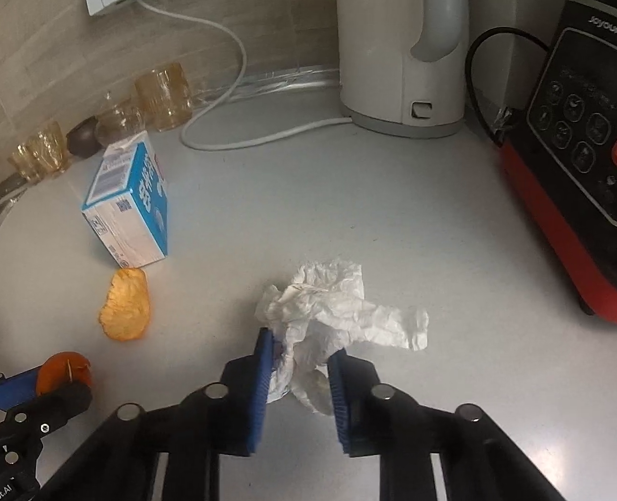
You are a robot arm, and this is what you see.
Question: what is distance of pixel x=238, y=261 to the camera
No need to be exact.
Answer: 7 inches

Question: Is pixel x=475, y=265 less than 4.6 inches away from where the picture was taken? Answer yes or no.
Answer: no

Question: What depth would a depth sensor at the camera report for pixel x=378, y=58? No need to be exact.
Answer: 9 inches

Question: How far back from the lens is pixel x=195, y=377? No need to be exact.
Answer: 5 inches

Question: Tell me the distance from the camera to pixel x=313, y=246. No need to be exact.
Answer: 7 inches

Question: depth from camera for pixel x=468, y=478
No need to be exact.
Answer: 2 inches

Question: What's the z-distance of pixel x=310, y=460 from the camera? No need to be exact.
Answer: 4 inches

